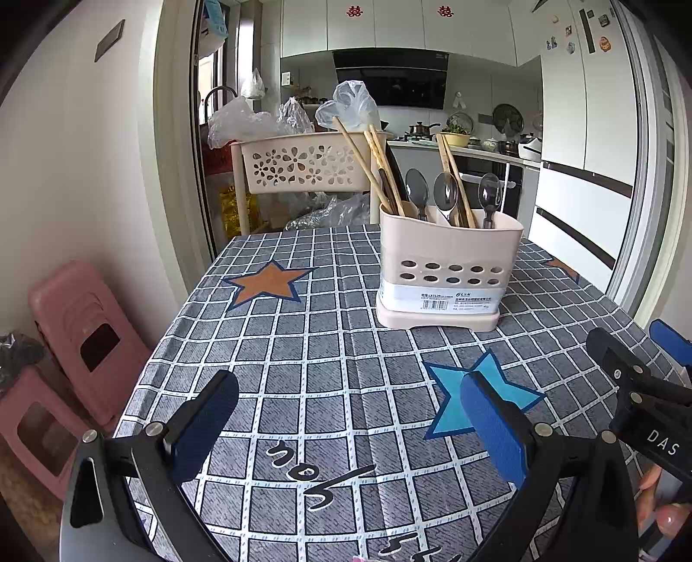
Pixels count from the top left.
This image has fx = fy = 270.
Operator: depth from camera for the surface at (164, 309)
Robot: From the viewpoint of this photo, the surface at (164, 309) is 71 cm away.
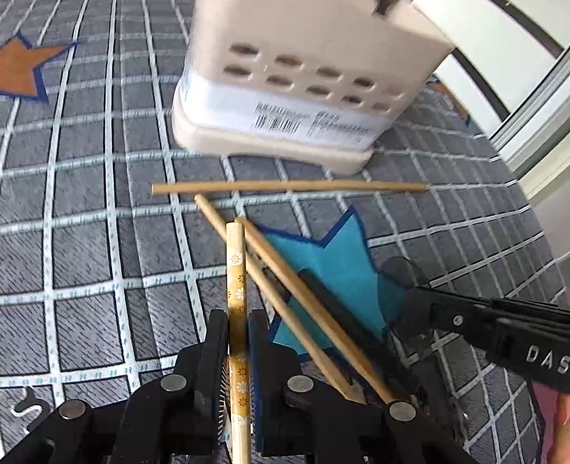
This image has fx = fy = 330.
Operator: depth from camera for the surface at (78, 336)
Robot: From the viewpoint of this photo, the surface at (78, 336) is 13 cm away.
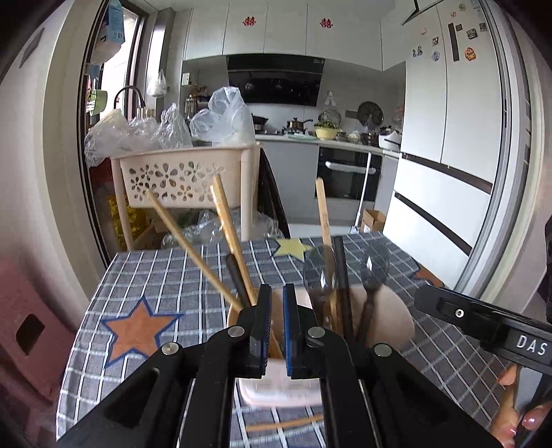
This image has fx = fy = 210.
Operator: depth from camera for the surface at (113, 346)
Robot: From the viewpoint of this photo, the surface at (113, 346) is 22 cm away.
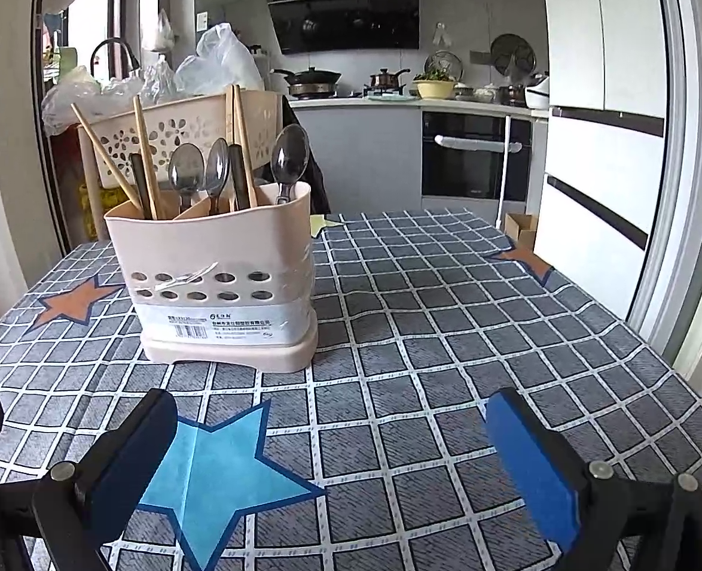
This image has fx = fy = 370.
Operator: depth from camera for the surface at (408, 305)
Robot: From the viewpoint of this photo, the surface at (408, 305) is 37 cm away.
